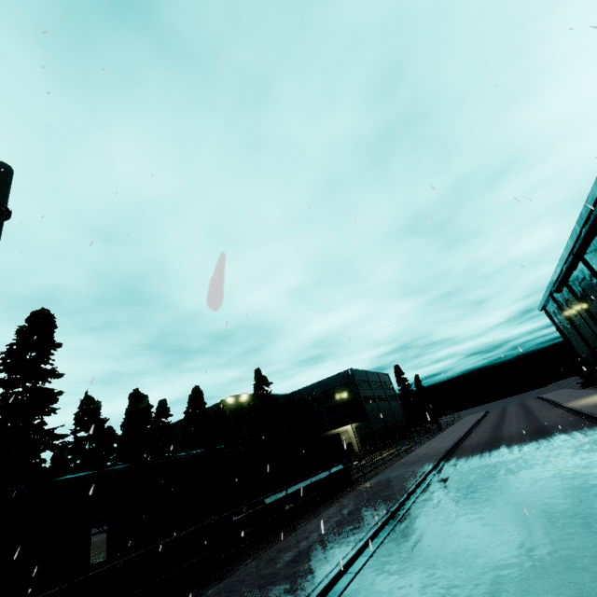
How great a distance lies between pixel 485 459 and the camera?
68.4 feet

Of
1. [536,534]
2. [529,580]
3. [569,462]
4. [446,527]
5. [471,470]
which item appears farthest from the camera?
[471,470]

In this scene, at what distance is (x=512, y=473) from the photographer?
1552 centimetres

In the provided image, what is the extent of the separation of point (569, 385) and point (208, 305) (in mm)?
101739

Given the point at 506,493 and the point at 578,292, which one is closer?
the point at 506,493

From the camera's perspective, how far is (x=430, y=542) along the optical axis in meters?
10.3

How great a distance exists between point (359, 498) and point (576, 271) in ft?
129

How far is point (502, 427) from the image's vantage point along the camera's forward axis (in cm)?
3547

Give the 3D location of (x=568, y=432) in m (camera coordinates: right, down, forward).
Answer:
(19.41, 9.62, 21.45)

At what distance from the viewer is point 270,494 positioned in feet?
59.4

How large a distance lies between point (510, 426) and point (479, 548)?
32.2 meters

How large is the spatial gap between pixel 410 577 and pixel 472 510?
17.6 ft

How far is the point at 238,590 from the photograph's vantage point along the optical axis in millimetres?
10391

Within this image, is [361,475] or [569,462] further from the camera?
[361,475]

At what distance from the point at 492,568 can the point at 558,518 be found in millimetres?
3471

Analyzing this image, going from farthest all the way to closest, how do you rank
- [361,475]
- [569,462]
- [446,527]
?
[361,475], [569,462], [446,527]

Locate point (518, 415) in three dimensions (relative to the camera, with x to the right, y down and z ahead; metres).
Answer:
(32.29, 17.21, 43.88)

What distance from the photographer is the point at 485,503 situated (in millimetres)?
12398

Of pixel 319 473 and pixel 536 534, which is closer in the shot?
pixel 536 534

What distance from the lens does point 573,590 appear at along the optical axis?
6.02m

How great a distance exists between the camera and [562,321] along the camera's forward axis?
53094 mm

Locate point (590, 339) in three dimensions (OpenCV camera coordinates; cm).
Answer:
(4398, 612, 4503)

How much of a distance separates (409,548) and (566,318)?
55.2m
